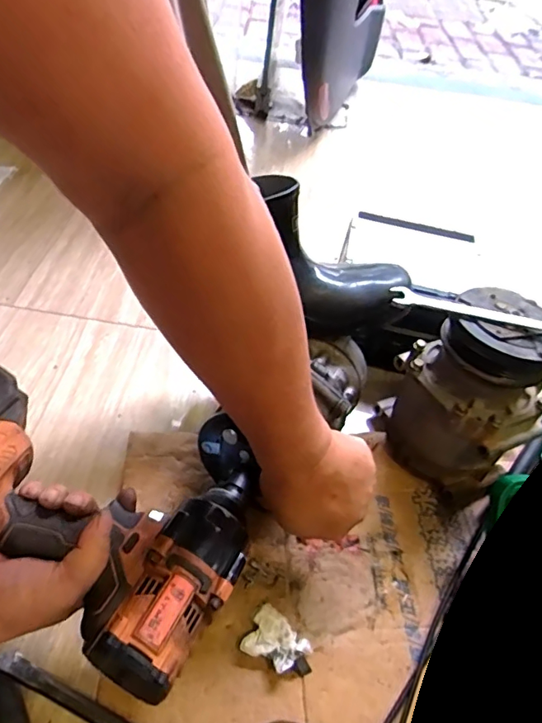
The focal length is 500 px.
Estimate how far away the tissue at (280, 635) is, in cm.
43.5
